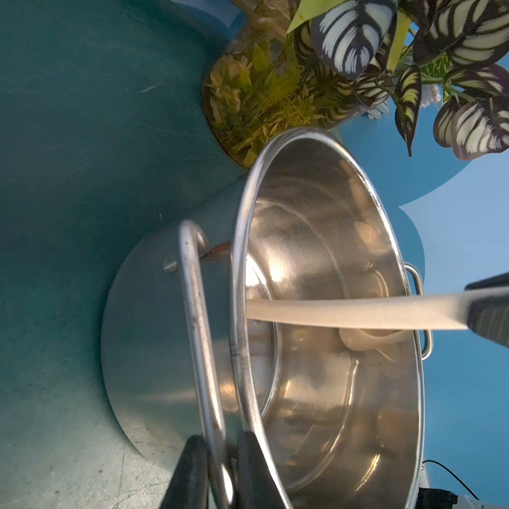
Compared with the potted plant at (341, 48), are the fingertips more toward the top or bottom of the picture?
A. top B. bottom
B

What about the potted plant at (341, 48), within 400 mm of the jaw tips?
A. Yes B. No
A

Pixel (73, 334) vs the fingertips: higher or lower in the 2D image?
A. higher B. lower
A

